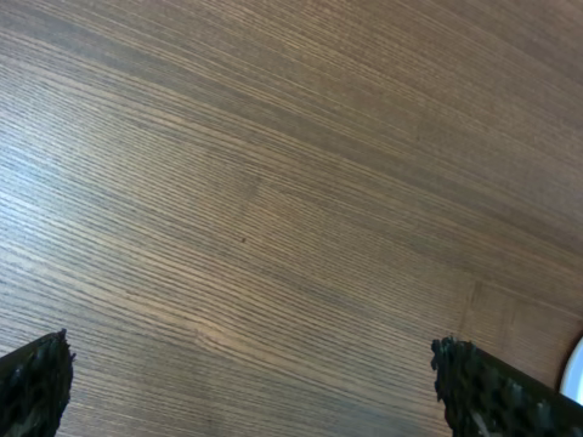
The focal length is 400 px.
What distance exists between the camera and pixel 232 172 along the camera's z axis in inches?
8.98

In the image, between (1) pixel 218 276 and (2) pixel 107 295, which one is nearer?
(2) pixel 107 295

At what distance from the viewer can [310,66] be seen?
0.25 m

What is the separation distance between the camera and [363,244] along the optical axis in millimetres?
250

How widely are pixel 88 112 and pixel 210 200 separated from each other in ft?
0.27

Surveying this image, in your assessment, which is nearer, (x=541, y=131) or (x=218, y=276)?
(x=218, y=276)

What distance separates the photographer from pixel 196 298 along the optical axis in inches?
8.36

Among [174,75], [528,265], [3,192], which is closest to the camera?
[3,192]

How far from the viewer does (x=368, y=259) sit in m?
0.25

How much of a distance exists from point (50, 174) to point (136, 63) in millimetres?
78

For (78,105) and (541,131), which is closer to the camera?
(78,105)

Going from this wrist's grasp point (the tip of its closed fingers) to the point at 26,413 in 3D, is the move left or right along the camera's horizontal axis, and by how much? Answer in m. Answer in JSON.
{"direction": "left", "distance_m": 0.046}

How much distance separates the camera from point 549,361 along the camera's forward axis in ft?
0.94

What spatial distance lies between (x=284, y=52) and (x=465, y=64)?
139 mm

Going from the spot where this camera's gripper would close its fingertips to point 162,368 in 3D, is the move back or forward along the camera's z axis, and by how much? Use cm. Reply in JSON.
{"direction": "forward", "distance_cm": 10.7}

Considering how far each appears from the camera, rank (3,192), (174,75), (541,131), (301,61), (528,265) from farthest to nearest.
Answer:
(541,131)
(528,265)
(301,61)
(174,75)
(3,192)

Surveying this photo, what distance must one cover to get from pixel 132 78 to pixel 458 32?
0.767 ft

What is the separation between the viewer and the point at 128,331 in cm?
19.9

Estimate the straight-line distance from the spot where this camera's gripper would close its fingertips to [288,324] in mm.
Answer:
135

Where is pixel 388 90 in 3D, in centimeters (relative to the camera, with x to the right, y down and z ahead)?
(6.4, -8.6, 27.0)

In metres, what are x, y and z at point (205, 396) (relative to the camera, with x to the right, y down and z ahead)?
(-0.046, 0.095, 0.208)

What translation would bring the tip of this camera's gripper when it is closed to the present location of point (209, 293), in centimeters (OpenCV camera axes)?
(-3.8, 0.7, 12.0)

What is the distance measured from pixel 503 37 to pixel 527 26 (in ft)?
0.09

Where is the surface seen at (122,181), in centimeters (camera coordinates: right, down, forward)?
(-9.2, -2.0, 20.7)

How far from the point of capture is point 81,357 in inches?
7.49

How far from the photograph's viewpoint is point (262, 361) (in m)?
0.22

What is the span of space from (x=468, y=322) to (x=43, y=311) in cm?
25.4
